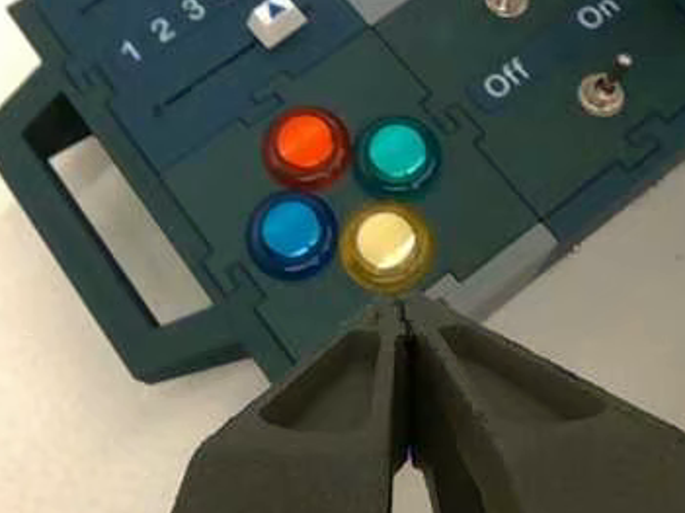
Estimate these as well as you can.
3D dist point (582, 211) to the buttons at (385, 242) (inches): 2.8
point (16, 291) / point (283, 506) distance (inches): 13.7
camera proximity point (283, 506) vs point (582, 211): point (283, 506)
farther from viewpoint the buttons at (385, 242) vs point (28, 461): point (28, 461)
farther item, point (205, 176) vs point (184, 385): point (184, 385)
